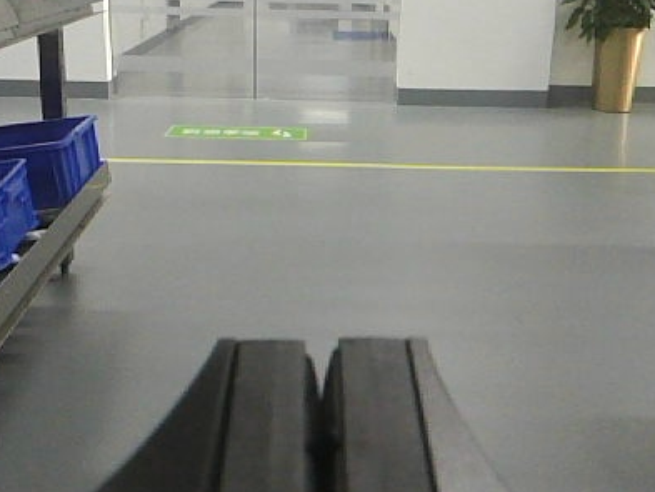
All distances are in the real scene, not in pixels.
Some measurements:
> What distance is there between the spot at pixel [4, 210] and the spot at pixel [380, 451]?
1.77 m
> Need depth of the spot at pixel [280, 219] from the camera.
3.00 m
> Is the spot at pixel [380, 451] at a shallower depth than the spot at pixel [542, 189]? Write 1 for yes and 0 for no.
1
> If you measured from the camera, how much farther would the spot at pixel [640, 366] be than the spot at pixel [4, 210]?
0.34 m
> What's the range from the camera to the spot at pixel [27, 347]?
2.06 m
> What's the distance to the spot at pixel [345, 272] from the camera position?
2.54 m
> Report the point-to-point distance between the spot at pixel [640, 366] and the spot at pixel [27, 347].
1.50 m
